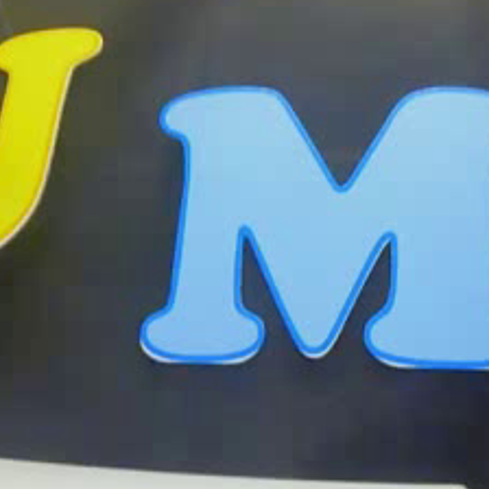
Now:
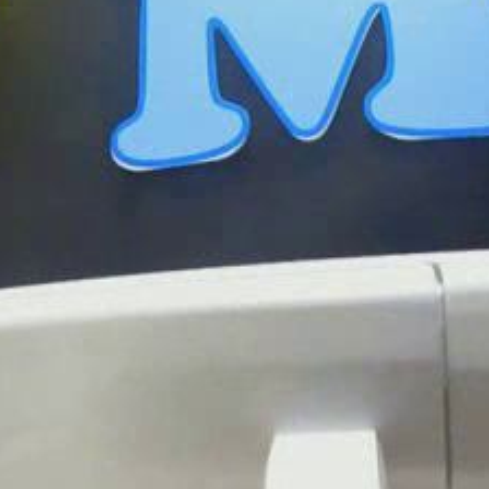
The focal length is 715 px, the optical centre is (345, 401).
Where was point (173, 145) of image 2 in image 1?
[196, 343]
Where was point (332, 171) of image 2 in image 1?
[331, 388]
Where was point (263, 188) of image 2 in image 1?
[269, 395]
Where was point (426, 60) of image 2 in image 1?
[423, 293]
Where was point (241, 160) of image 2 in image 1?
[253, 366]
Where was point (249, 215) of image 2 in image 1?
[256, 418]
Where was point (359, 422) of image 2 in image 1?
out of view
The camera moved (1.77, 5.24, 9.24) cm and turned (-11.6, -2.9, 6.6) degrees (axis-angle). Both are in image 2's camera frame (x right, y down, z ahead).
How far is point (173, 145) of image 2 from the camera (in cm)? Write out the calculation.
Match in image 1: (196, 343)
Lens distortion: too large to triangulate
Estimated depth ~ 49.1 cm
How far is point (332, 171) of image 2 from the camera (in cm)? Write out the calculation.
Match in image 1: (331, 388)
Lens distortion: too large to triangulate
Estimated depth ~ 49.1 cm
